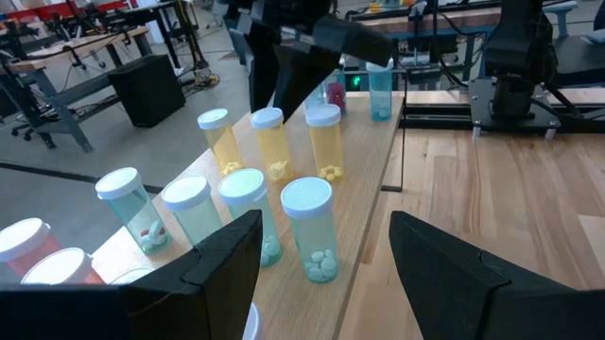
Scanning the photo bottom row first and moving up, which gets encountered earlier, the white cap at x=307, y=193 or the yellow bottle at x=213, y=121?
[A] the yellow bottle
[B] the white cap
B
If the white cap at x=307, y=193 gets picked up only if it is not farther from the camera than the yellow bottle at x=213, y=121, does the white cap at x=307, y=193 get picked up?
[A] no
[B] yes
B
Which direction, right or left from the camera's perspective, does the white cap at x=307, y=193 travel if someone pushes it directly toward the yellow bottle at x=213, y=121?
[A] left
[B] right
A
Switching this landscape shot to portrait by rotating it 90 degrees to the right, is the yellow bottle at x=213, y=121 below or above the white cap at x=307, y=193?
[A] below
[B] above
B
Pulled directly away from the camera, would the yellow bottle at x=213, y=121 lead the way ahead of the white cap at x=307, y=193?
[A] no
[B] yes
B
